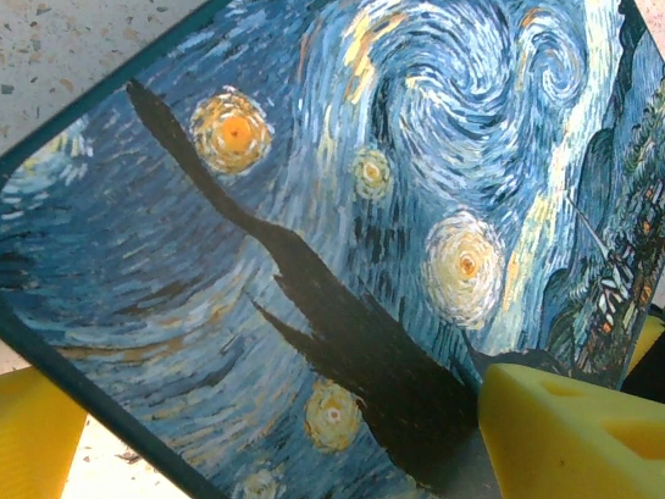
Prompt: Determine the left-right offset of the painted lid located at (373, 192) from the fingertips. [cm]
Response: right by 1.6cm

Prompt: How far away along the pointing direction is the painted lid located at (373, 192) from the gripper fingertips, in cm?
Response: 1.0cm

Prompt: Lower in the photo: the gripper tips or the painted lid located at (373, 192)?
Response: the gripper tips

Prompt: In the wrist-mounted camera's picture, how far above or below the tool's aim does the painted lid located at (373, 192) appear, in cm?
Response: up by 3.8cm

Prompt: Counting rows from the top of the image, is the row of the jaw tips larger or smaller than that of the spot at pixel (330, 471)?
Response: smaller

